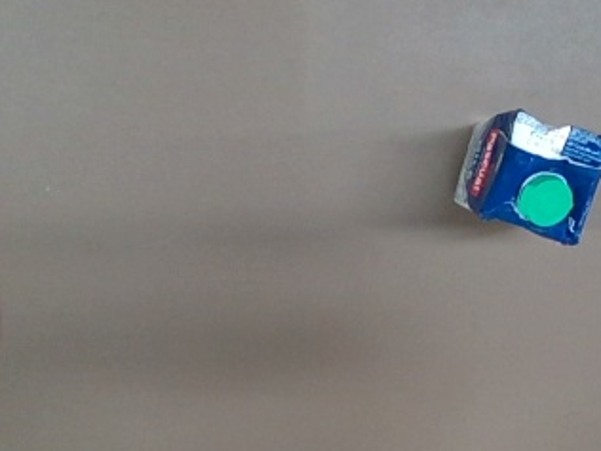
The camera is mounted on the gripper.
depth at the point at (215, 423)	701 millimeters
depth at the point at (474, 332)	650 millimeters
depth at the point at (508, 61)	609 millimeters
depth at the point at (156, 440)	712 millimeters
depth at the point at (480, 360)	653 millimeters
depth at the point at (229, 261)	673 millimeters
